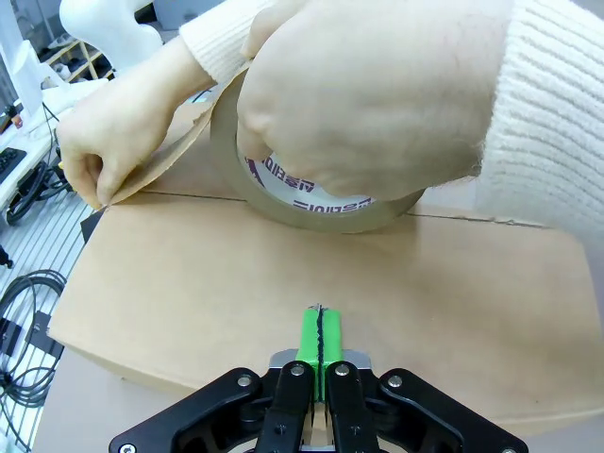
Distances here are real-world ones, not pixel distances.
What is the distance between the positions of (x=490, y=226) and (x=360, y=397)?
5.99 inches

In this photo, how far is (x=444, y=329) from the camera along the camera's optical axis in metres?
0.15

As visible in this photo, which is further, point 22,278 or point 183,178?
point 22,278

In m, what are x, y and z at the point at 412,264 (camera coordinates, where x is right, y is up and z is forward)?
(0.059, -0.017, 0.177)

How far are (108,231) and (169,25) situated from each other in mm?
3990

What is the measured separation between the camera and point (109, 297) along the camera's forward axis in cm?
18.0

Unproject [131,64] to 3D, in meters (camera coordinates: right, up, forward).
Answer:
(-0.316, 0.312, 0.525)

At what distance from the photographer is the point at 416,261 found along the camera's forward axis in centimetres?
17.8

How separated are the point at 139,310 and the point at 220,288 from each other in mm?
50

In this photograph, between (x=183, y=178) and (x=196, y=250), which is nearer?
(x=196, y=250)

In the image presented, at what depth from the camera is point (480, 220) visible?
7.54 inches

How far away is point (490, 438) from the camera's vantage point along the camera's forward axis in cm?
6.5

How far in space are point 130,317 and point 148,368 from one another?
0.03 m

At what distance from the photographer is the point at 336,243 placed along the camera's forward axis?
190 mm

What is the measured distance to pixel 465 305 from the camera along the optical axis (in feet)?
0.52

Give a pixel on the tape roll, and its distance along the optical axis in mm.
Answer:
[326,220], 193 mm

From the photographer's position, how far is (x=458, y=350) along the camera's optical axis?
0.477 feet

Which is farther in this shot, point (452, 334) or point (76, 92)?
point (76, 92)
